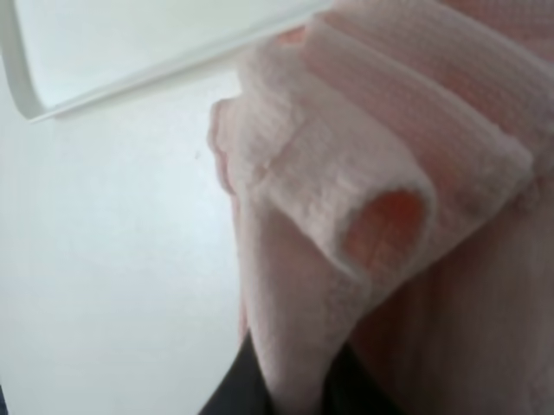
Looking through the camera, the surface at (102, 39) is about 0.277 metres away.
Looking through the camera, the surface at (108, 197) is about 0.318 metres away.
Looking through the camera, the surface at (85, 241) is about 0.364 metres away.
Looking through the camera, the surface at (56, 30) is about 0.320 metres away.
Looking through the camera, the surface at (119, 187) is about 0.303 metres away.
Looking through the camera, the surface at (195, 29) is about 0.212 metres away.
